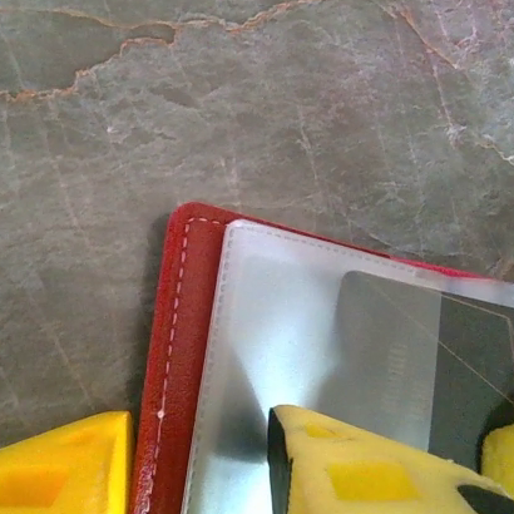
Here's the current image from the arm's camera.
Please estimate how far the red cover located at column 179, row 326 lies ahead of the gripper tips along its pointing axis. 0.009 m.
